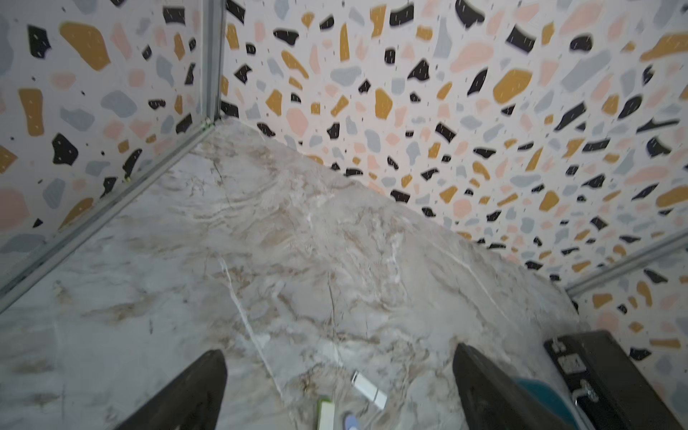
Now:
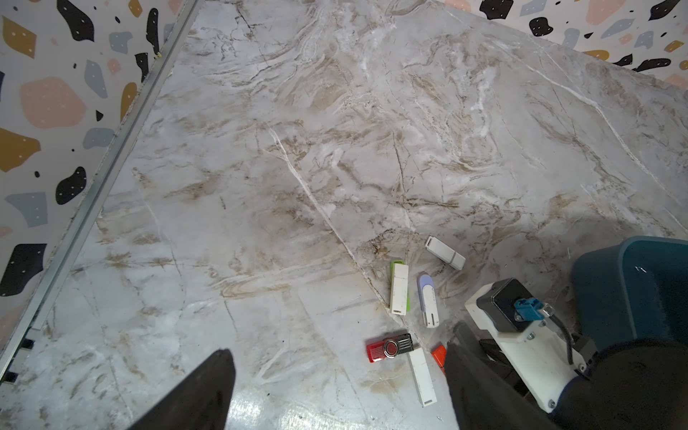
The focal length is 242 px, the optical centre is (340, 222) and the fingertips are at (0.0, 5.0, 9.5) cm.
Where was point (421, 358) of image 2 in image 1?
out of view
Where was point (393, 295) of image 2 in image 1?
out of view
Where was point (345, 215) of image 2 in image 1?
[279, 346]
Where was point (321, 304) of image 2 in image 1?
out of view
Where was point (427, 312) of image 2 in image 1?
out of view
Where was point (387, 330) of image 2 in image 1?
out of view
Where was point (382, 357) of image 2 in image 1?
out of view
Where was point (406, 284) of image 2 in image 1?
[332, 426]
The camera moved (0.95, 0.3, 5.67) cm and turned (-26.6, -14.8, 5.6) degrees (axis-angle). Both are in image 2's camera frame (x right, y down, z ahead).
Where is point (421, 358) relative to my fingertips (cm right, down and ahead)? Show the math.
In image 1: out of view, so can't triangulate
Depth ~ 28.0 cm
Right of the camera ~ 9.4 cm
Down from the camera ~ 14.8 cm
From the fingertips = (right, down, depth) - fingertips = (9.4, 14.8, 28.0) - (0.0, 5.0, 9.5) = (9.4, 9.8, 18.5) cm
If I closed now, would that point be between the fingertips? no
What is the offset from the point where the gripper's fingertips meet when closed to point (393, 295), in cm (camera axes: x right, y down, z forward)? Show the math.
In image 1: out of view, so can't triangulate
Depth ~ 28.3 cm
Right of the camera ~ 6.3 cm
Down from the camera ~ 8.0 cm
From the fingertips = (right, down, depth) - fingertips = (6.3, 8.0, 28.3) - (0.0, 5.0, 9.5) = (6.3, 3.0, 18.8) cm
If I closed now, would that point be between the fingertips? no
